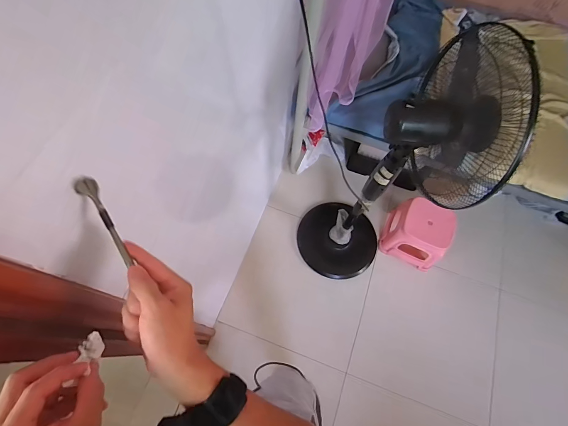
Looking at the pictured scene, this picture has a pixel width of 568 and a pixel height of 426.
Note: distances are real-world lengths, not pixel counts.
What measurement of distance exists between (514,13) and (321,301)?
1.595 m

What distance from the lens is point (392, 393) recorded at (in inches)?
51.22

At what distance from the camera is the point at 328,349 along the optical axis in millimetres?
1381

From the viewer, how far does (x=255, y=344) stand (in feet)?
4.596

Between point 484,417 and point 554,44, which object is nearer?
point 484,417

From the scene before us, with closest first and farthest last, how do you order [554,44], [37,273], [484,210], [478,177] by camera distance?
[37,273], [478,177], [554,44], [484,210]

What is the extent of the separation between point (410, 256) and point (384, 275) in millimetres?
146

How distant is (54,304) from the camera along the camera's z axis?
34.7cm

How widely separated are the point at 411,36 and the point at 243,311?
58.58 inches

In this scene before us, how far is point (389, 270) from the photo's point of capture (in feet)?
4.684

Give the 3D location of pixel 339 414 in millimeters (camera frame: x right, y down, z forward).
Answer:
(225, 817, 1244)

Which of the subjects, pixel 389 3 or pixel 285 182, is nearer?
pixel 389 3

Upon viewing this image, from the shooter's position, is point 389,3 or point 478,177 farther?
point 389,3

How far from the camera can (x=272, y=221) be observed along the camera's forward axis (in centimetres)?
156.5

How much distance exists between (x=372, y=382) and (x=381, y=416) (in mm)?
131

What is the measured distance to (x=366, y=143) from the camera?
149.7 centimetres

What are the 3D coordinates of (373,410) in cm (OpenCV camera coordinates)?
(38.2, 84.3, 131.0)

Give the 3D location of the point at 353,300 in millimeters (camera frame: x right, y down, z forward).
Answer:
(325, 413, 1445)

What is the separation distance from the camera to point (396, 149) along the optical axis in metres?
0.818

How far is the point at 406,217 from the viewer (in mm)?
1338

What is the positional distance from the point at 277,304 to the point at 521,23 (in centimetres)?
174.3

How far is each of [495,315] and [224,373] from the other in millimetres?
1499

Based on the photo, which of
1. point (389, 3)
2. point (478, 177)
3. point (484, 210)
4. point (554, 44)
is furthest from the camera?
point (484, 210)
